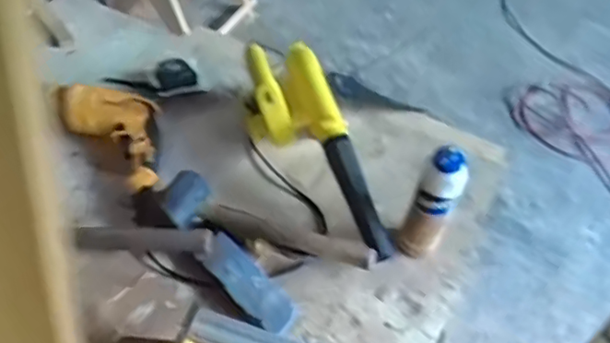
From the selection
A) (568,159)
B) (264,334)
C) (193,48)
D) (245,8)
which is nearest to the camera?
(264,334)

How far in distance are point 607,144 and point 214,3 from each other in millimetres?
1674

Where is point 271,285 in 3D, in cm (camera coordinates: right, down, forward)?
(-4.6, 15.6, 81.3)

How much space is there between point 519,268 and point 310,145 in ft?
3.58

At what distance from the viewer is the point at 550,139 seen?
230.8 cm

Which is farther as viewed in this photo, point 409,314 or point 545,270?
point 545,270

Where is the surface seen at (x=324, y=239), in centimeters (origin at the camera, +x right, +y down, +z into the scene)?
(2.8, 9.5, 83.5)

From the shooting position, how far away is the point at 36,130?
3.141 feet

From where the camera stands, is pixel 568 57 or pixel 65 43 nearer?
pixel 65 43

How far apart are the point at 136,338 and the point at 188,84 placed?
0.51 m

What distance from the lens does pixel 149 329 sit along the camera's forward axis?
0.79 meters

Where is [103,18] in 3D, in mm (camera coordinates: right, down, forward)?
(-401, -304, 1185)

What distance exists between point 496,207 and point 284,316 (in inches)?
56.24

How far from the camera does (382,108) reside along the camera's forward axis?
1.09 meters

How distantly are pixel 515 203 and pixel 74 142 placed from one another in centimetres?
153.6

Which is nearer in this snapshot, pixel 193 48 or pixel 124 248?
pixel 124 248

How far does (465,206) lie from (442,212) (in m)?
0.20

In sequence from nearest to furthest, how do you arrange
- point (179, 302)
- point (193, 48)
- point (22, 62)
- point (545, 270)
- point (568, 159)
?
1. point (179, 302)
2. point (22, 62)
3. point (193, 48)
4. point (545, 270)
5. point (568, 159)

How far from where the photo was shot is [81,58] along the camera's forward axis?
3.634 ft

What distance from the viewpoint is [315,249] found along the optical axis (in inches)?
32.55

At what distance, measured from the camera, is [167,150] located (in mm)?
990

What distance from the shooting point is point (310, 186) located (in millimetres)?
1002

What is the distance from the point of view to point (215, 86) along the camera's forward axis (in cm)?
116.7
